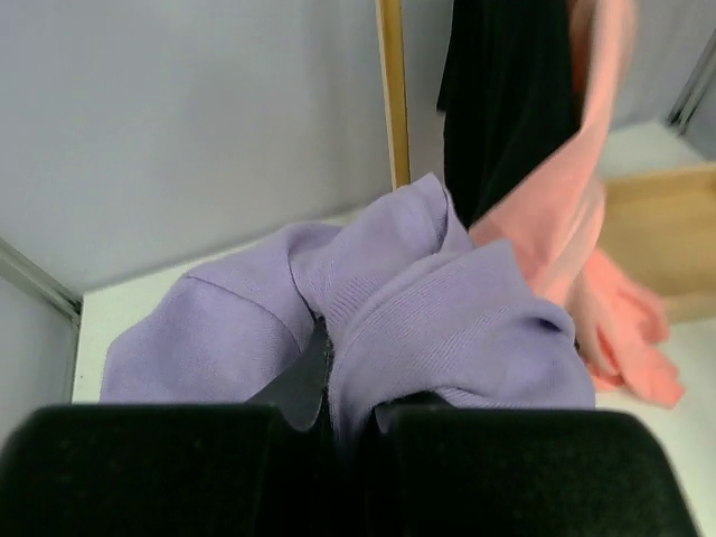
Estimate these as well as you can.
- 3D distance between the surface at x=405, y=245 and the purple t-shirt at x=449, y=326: 4.4 centimeters
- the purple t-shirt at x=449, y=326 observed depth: 10.5 centimeters
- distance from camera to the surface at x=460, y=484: 3.0 centimeters
